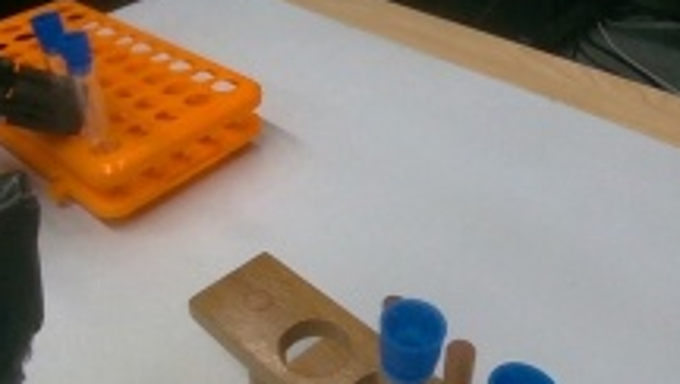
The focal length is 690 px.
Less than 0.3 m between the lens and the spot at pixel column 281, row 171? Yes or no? no
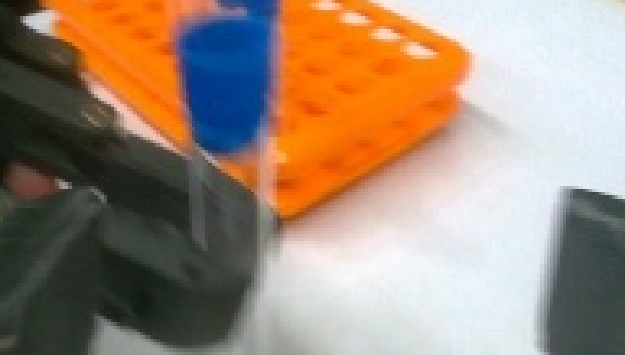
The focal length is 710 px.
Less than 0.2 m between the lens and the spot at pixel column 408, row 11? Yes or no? no
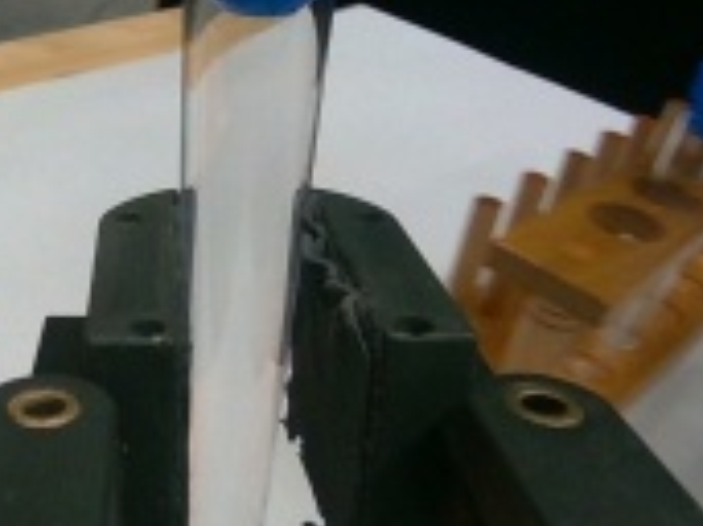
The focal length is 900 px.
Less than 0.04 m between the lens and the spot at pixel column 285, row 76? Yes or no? no
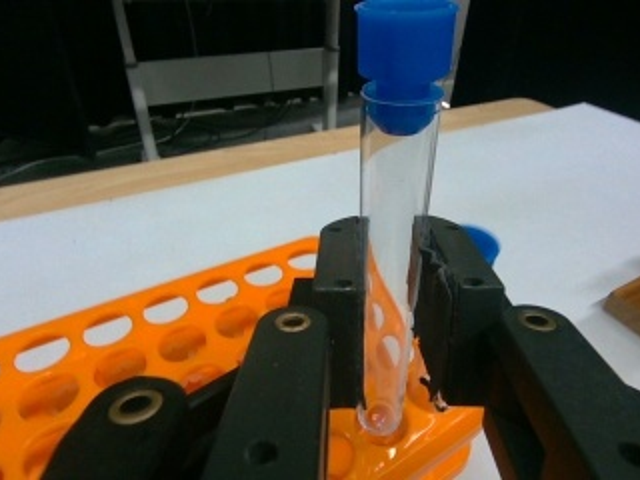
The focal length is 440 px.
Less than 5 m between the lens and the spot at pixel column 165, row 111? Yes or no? yes
